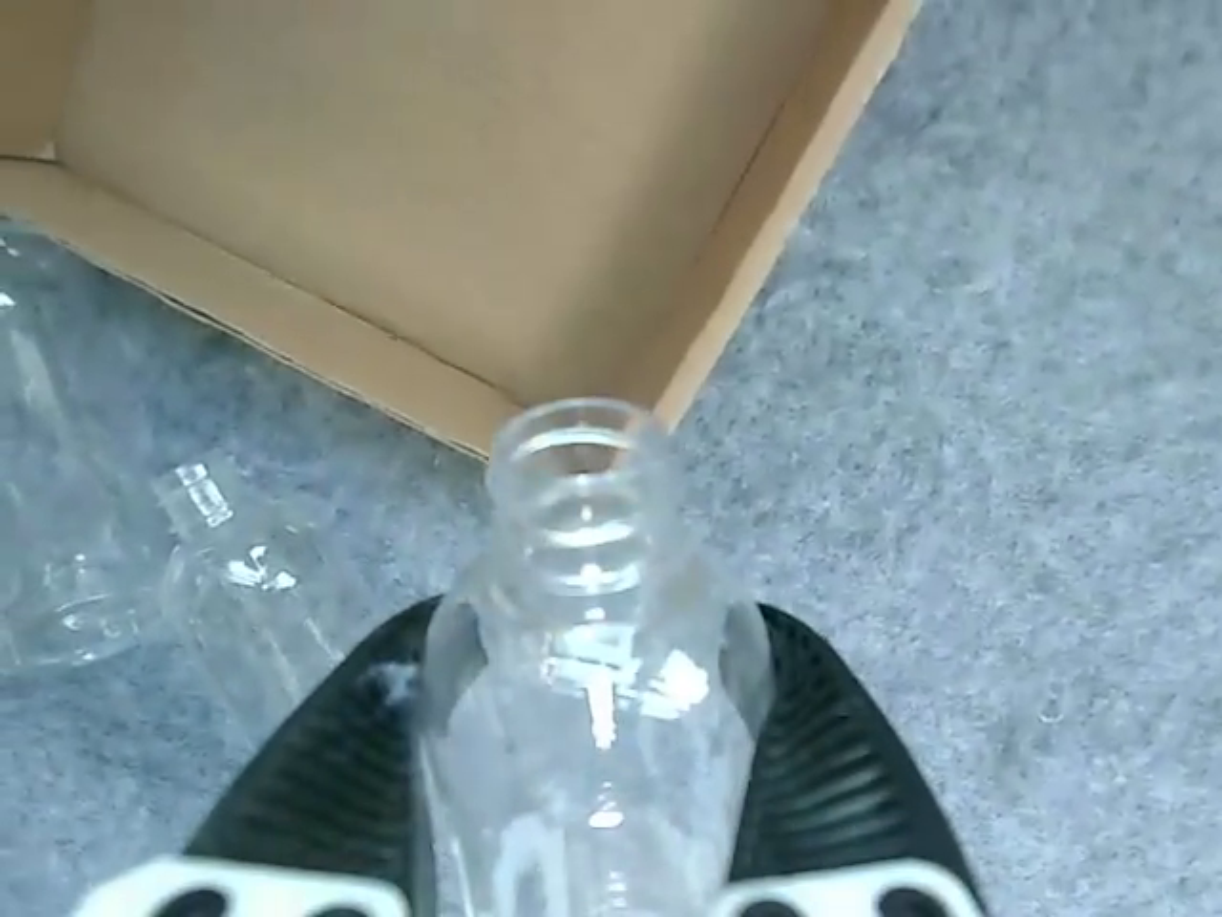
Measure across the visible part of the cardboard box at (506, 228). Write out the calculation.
Real size ≈ 13.8 cm
Edge pixels: (37, 228), (791, 228)
Size in the image = 791 − 37 = 754 px
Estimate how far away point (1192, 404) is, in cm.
21.6
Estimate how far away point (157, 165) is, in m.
0.192
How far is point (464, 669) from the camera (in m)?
0.106
